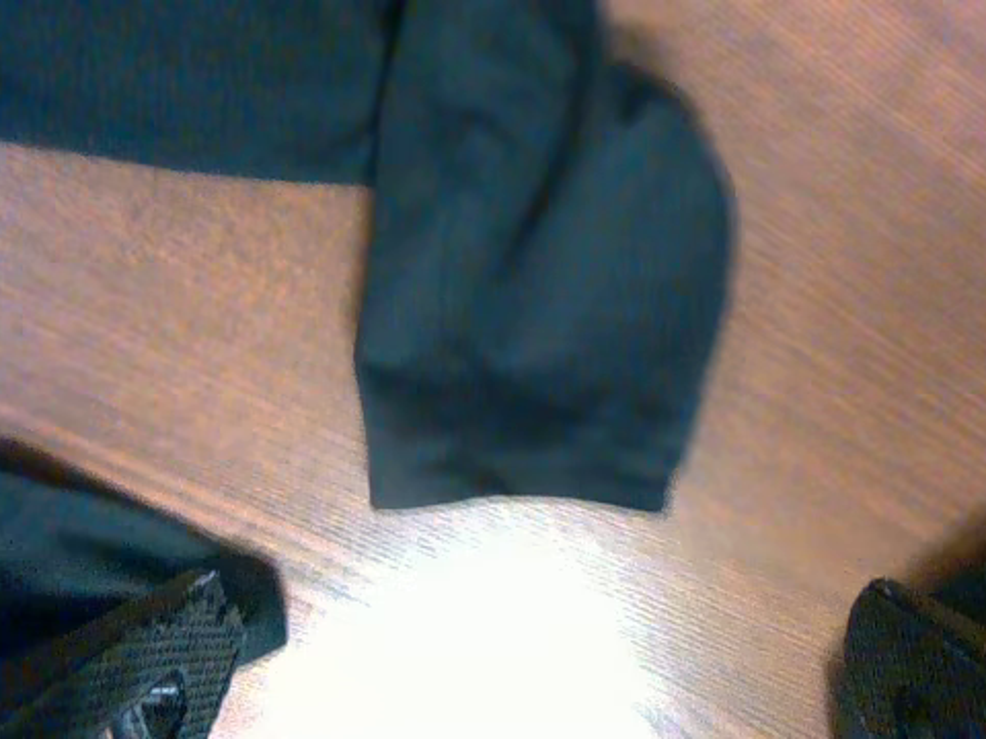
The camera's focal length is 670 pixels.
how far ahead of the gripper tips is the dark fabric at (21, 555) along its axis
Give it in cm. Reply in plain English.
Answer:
The approach-axis offset between the TCP and the dark fabric at (21, 555) is 10.1 cm.
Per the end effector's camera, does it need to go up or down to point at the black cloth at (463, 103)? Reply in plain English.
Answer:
To aim directly at the black cloth at (463, 103), the end effector must shift, in its own camera frame, up.
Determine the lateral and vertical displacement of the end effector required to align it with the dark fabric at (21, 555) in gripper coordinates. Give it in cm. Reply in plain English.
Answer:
The in-plane displacement from the gripper axis to the dark fabric at (21, 555) amounts to 17.5 cm to the left and 7.8 cm down.
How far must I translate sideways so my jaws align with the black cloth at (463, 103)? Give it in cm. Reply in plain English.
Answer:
The side offset from the fingertips to the black cloth at (463, 103) works out to 2.8 cm to the left.
